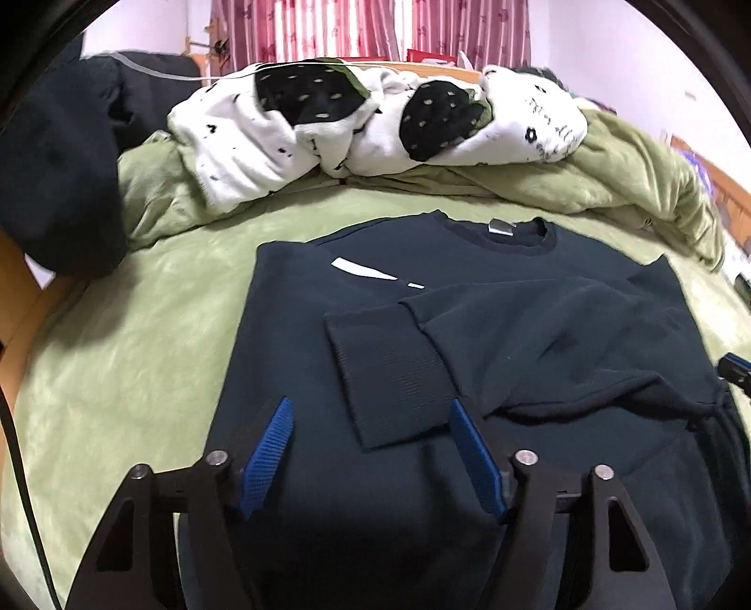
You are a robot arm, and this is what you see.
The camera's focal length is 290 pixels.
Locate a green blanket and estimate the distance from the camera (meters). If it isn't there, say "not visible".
x=131, y=356, 0.199 m
